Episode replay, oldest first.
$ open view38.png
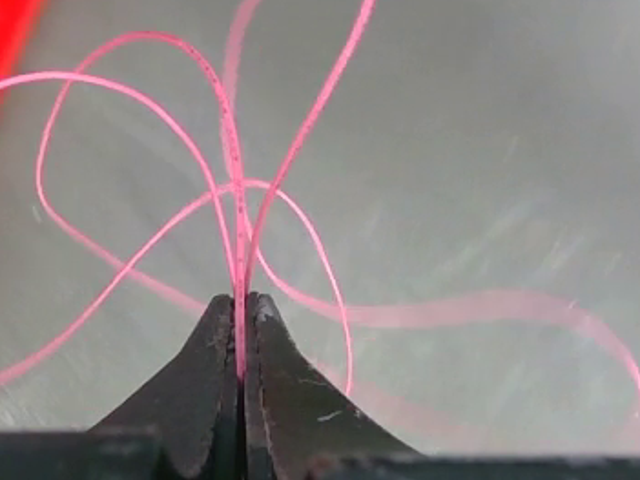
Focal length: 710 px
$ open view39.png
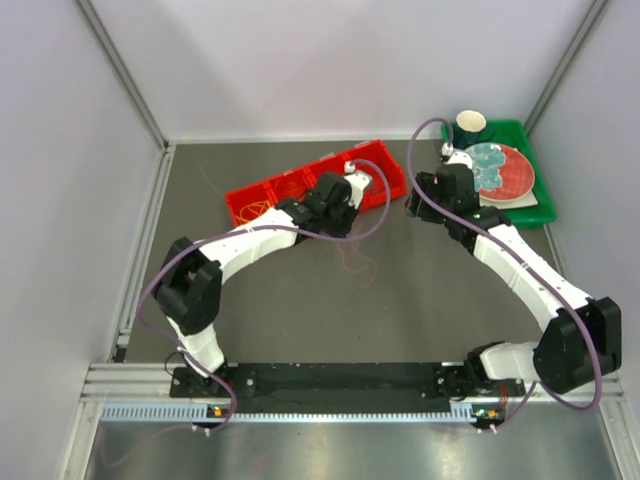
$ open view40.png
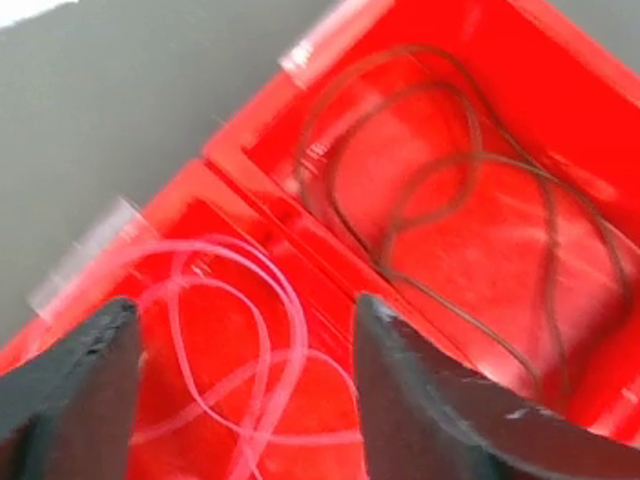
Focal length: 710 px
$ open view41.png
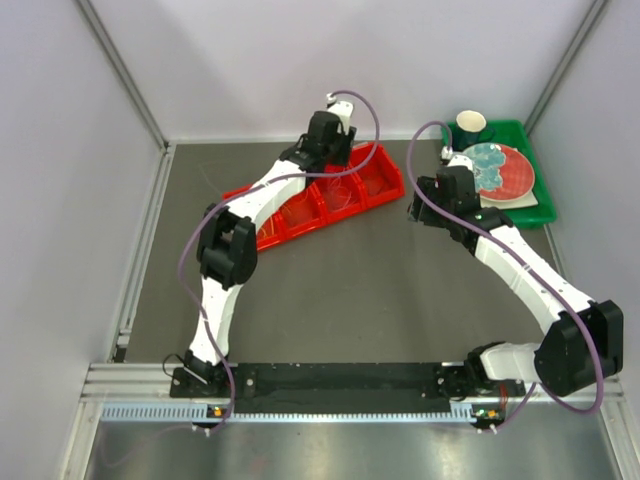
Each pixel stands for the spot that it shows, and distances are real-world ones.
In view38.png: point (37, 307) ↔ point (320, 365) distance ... 10.6 centimeters
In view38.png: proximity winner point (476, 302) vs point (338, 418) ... Point (338, 418)
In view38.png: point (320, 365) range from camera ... 27.1 centimeters
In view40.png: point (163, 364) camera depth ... 29.3 centimeters
